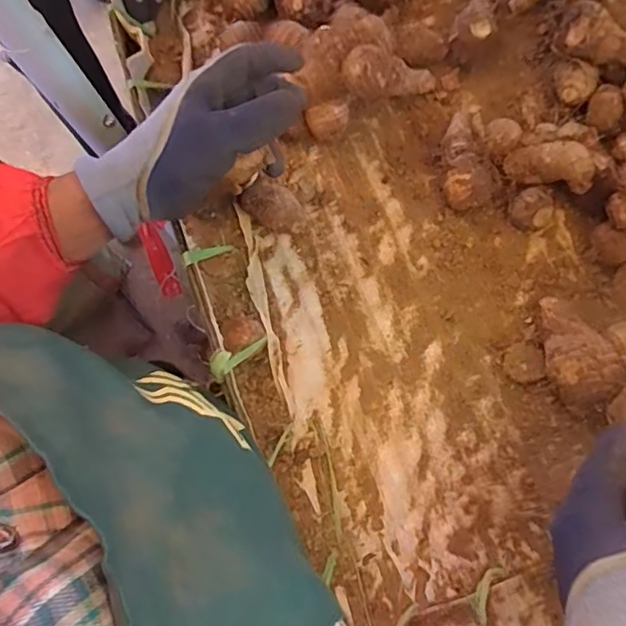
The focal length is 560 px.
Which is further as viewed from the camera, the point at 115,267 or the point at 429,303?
the point at 115,267

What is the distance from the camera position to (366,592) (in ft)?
1.316

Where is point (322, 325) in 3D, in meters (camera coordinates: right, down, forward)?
(0.008, 0.011, 0.474)

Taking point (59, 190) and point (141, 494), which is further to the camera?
point (59, 190)

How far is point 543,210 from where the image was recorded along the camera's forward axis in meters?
0.489

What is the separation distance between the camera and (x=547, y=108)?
0.540 meters

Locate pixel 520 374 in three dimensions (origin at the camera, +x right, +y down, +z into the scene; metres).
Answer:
(0.168, 0.050, 0.455)

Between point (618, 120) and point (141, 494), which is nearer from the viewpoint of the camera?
point (141, 494)

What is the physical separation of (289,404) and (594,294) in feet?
0.907

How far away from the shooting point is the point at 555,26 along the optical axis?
0.510 metres

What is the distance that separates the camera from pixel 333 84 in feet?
1.558

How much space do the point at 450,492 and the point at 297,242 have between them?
0.243m

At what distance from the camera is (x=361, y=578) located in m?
0.404

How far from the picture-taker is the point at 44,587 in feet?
0.589

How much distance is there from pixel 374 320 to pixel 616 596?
10.54 inches

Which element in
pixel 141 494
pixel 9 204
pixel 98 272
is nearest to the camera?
pixel 141 494

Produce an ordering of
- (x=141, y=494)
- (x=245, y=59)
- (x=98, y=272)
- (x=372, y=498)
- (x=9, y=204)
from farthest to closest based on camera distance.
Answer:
(x=98, y=272) > (x=372, y=498) > (x=245, y=59) > (x=9, y=204) > (x=141, y=494)

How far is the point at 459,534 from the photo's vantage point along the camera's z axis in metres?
0.418

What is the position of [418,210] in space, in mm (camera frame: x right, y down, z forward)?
(97, -94, 513)

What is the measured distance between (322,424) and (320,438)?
0.44 inches

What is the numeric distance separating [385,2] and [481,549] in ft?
1.652

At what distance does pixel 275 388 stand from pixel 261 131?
0.649 ft

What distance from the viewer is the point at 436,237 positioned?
50.1 centimetres
